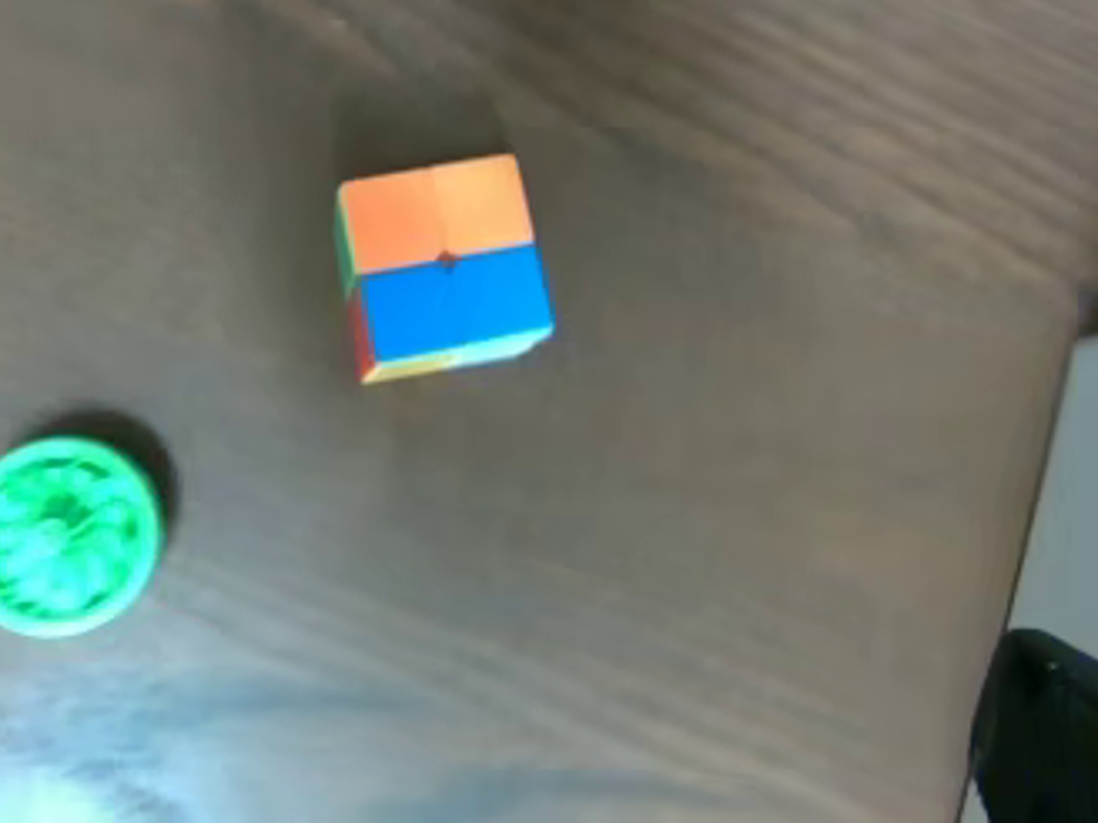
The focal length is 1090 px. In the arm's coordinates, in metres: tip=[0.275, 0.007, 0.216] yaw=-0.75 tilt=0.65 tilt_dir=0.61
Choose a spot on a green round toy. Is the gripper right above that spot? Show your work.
Green round toy: pixel (58, 516)
Spot straight below the gripper: (316, 557)
Gap right in the image ≈ -0.069 m
Gap up in the image ≈ 0.011 m
Image right, in the arm's axes = (cos(yaw), sin(yaw)) = (cos(-0.75), sin(-0.75)) = (0.732, -0.682)
Image up, in the arm's axes = (-sin(yaw), cos(yaw)) = (0.682, 0.732)
Move = gap right × image right + gap up × image up = -0.069 × (0.732, -0.682) + 0.011 × (0.682, 0.732) = (-0.043, 0.055) m
Target = tip + move = (0.275, 0.007) + (-0.043, 0.055) = (0.232, 0.062) m
Length of the move = √((-0.043)² + 0.055²) = 0.070 m
Lined up (within 0.02 m)? 0.070 ≥ 0.02, so no
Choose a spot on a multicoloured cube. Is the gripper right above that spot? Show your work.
Multicoloured cube: pixel (440, 255)
Spot straight below the gripper: (316, 557)
Gap right in the image ≈ 0.027 m
Gap up in the image ≈ 0.080 m
Image right, in the arm's axes = (cos(yaw), sin(yaw)) = (cos(-0.75), sin(-0.75)) = (0.732, -0.682)
Image up, in the arm's axes = (-sin(yaw), cos(yaw)) = (0.682, 0.732)
Move = gap right × image right + gap up × image up = 0.027 × (0.732, -0.682) + 0.080 × (0.682, 0.732) = (0.074, 0.040) m
Target = tip + move = (0.275, 0.007) + (0.074, 0.040) = (0.349, 0.047) m
Length of the move = √(0.074² + 0.040²) = 0.084 m
Lined up (within 0.02 m)? 0.084 ≥ 0.02, so no
